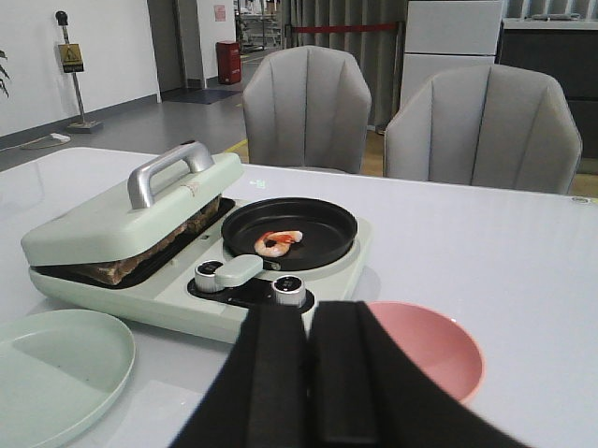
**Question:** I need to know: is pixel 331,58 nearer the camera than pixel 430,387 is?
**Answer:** No.

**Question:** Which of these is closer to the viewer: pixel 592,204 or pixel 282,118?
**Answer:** Pixel 592,204.

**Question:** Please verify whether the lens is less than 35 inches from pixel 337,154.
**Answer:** No.

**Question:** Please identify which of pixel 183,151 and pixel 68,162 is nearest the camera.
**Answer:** Pixel 183,151.

